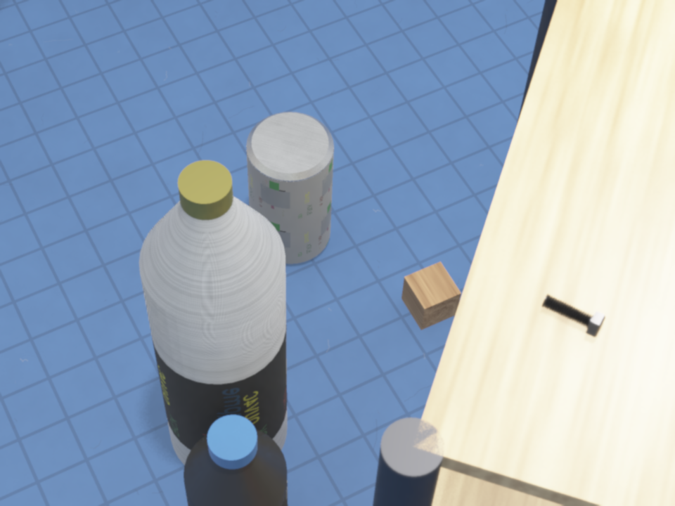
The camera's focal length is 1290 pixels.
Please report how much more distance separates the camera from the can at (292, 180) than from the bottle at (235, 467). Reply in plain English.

0.174 m more distance.

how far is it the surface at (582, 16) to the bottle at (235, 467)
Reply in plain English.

About 0.393 m, straight-line.

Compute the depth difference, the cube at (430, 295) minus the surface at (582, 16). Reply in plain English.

The gap is 0.508 m.

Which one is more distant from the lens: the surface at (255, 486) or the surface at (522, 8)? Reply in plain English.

The surface at (522, 8) lies farther out.

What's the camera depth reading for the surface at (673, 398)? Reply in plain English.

Depth: 0.404 m.

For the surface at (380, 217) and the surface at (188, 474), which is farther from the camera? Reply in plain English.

The surface at (380, 217) is the more distant one.

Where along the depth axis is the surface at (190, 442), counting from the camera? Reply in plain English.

Depth: 0.903 m.

